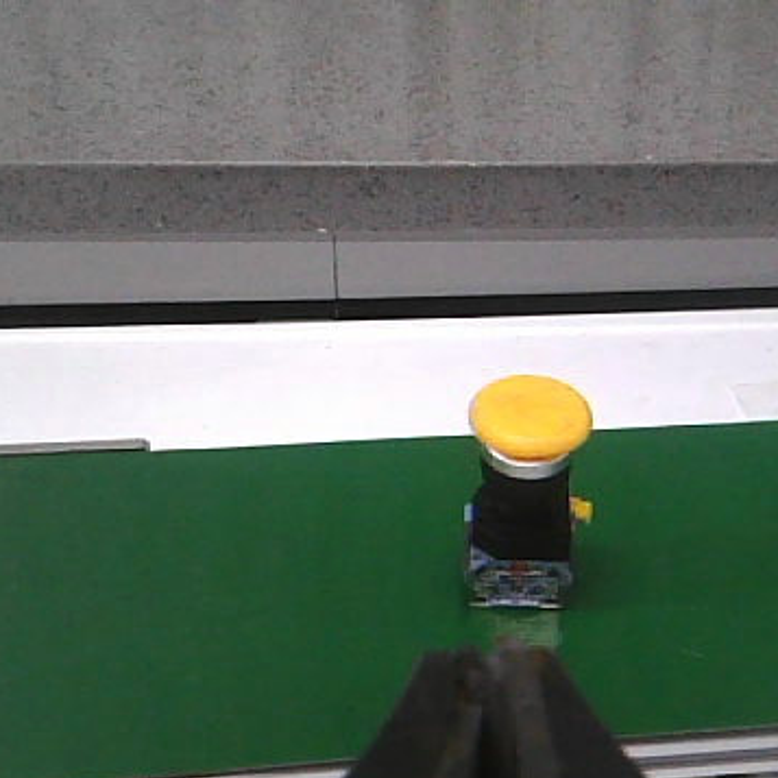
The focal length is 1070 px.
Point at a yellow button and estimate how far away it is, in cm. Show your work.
Location: (528, 415)
Endpoints: (471, 418), (591, 418)
Size in pixels = 591 − 471 = 120 px
Actual size ≈ 3.5 cm
Distance = focal length × actual size ÷ size in pixels = 1070 × 3.5 ÷ 120 = 31.2 cm
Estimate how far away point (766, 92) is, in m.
0.643
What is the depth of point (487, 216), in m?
0.574
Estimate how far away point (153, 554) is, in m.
0.371
